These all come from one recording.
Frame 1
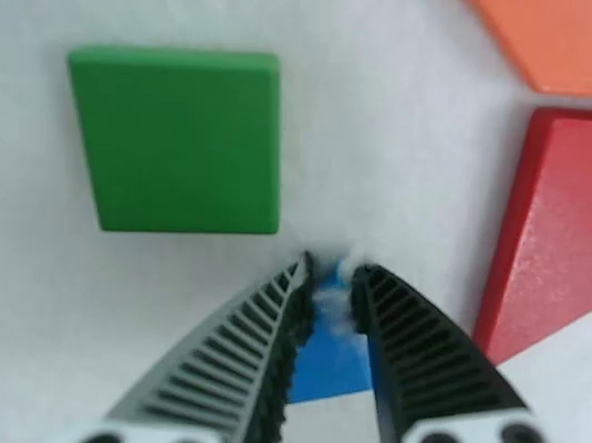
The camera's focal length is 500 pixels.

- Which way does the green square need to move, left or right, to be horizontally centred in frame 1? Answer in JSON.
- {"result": "right"}
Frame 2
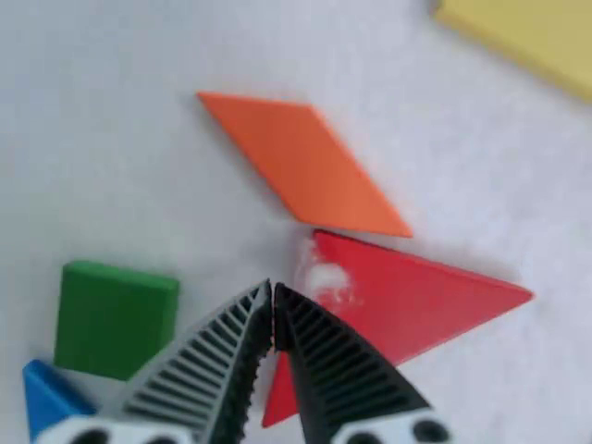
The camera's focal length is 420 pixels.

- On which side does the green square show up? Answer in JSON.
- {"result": "left"}
